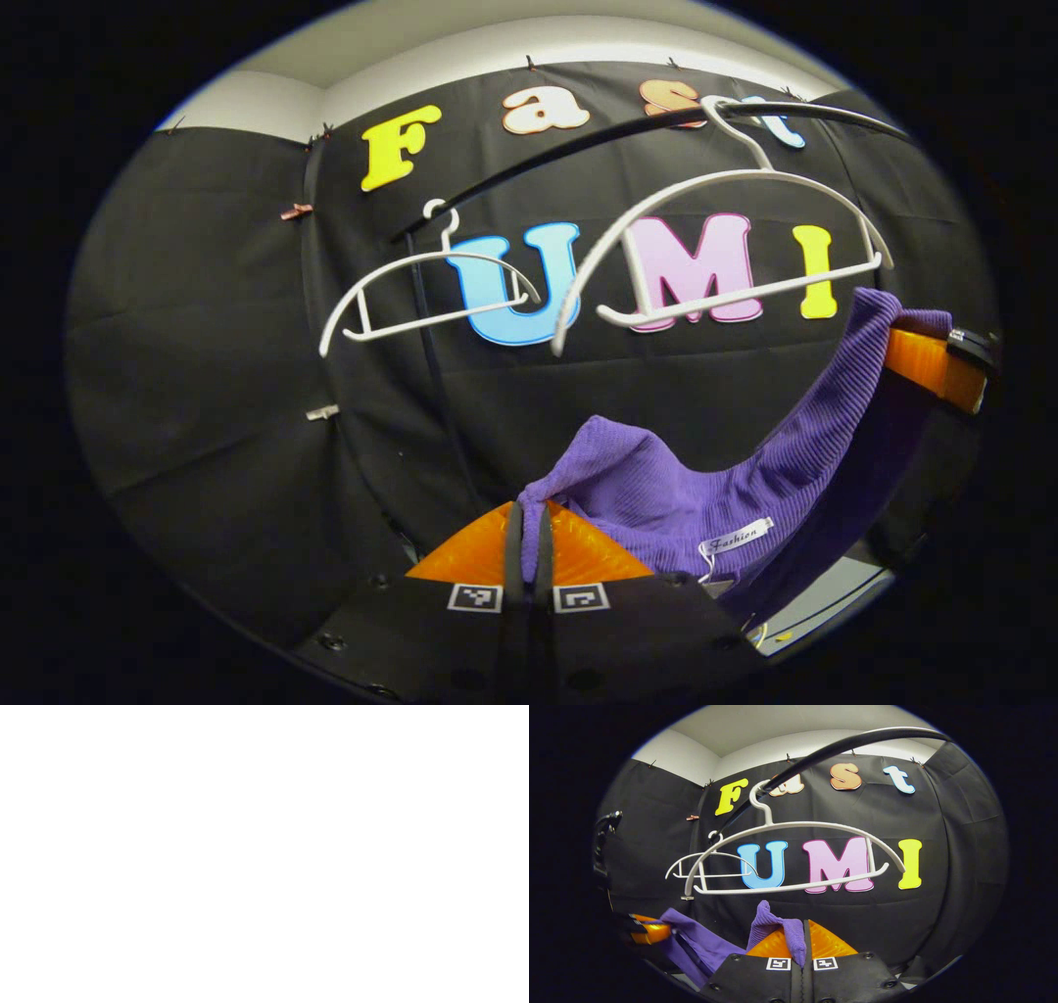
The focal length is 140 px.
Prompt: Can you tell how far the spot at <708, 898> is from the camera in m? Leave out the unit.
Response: 0.847

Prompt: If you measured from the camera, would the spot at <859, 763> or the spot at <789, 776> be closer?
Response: spot at <789, 776>

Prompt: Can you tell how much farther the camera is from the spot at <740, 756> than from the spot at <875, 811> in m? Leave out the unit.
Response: 0.537

